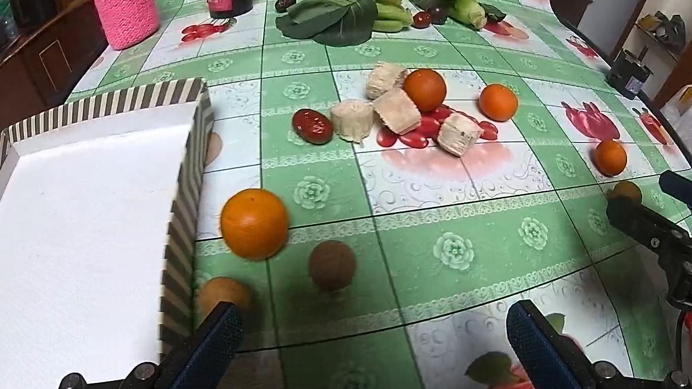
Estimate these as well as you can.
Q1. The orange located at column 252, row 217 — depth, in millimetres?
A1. roughly 128 millimetres

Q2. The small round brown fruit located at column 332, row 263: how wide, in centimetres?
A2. roughly 2.3 centimetres

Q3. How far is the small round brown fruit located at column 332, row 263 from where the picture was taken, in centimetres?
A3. roughly 14.7 centimetres

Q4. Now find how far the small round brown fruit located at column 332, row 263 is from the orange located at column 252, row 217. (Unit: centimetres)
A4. roughly 4.3 centimetres

